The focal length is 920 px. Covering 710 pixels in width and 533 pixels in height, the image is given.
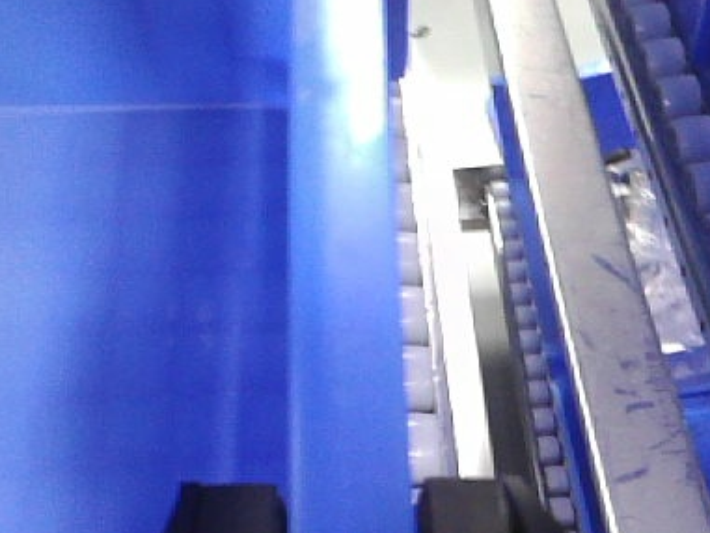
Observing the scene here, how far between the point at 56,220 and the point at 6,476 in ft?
0.270

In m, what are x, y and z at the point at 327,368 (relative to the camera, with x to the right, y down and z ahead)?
(-0.004, 0.013, 0.120)

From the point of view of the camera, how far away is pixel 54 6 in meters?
0.297

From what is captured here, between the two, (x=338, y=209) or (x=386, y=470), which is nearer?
(x=386, y=470)

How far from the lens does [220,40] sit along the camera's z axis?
319mm

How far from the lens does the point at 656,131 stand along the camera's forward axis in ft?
1.665

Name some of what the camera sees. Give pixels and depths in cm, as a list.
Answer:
- scratched steel rail (584, 304): 37.8 cm

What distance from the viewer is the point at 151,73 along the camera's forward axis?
1.027 feet

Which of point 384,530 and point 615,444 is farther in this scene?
point 615,444

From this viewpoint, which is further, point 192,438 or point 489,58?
point 489,58

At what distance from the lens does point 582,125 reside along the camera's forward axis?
44.6 centimetres

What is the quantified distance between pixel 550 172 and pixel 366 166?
30.1cm

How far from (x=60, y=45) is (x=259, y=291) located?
106 mm

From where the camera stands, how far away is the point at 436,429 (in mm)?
404

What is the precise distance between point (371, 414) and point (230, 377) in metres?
0.195

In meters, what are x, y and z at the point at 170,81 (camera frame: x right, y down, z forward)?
(-0.064, -0.064, 0.320)

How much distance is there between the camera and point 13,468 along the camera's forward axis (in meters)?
0.256

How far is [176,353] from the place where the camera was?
0.294 meters
